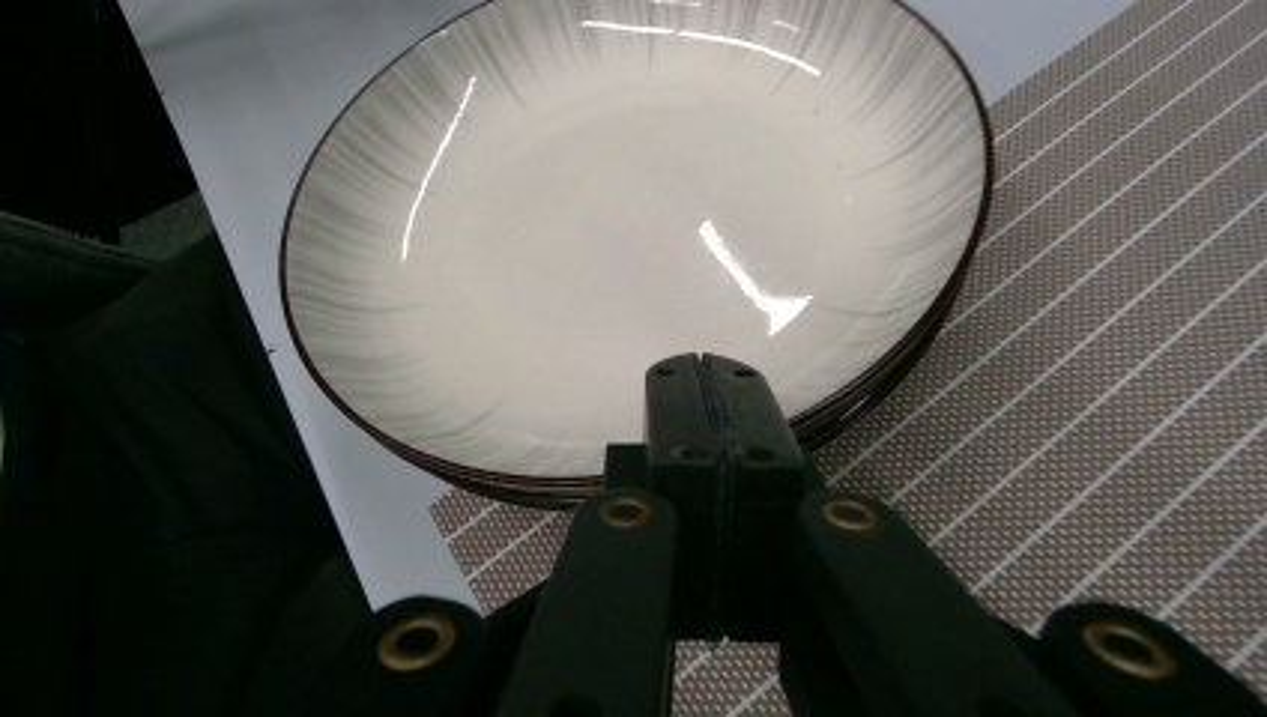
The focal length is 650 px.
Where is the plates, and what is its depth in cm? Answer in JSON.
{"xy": [629, 225], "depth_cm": 20.7}
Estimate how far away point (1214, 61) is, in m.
0.21
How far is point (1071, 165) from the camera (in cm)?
19.9
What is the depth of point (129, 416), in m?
0.27
